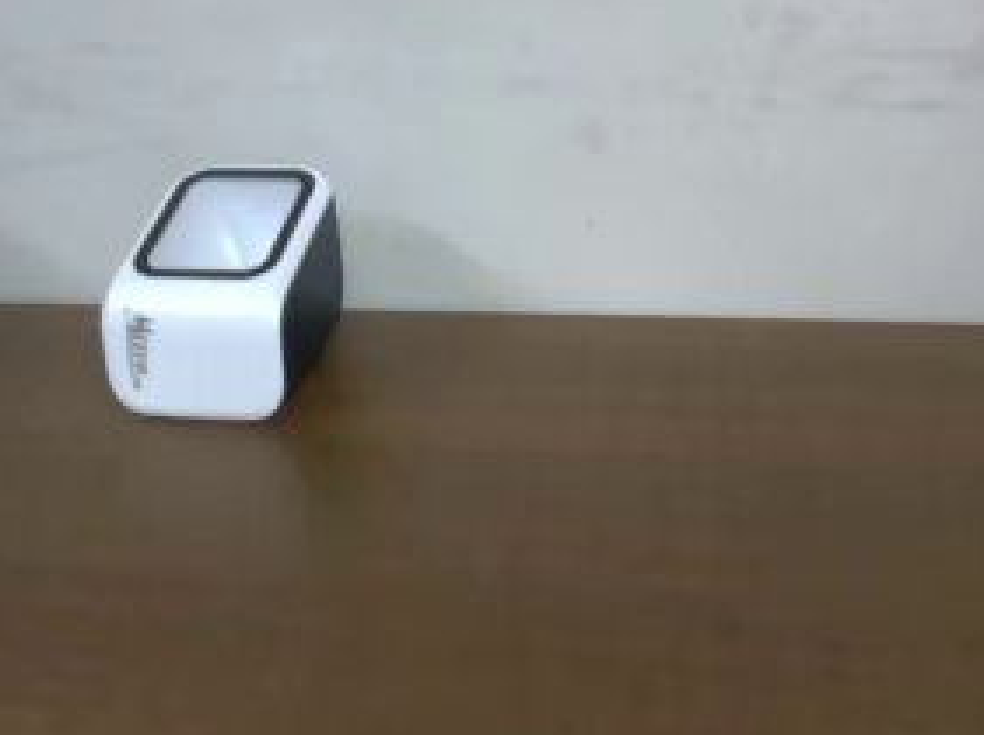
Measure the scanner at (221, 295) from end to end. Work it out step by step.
Physical size ≈ 11.7 cm
Edges: (106, 295), (341, 295)
Size in the image = 341 - 106 = 235 px
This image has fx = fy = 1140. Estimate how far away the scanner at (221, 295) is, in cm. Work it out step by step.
Depth = focal length * physical size / size in the image = 1140 * 11.7 / 235 = 56.8 cm
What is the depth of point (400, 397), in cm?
55.7
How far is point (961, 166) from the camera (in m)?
0.57
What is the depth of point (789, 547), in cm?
43.4
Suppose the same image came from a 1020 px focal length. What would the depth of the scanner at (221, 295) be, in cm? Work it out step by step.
Depth = focal length * physical size / size in the image = 1020 * 11.7 / 235 = 50.8 cm
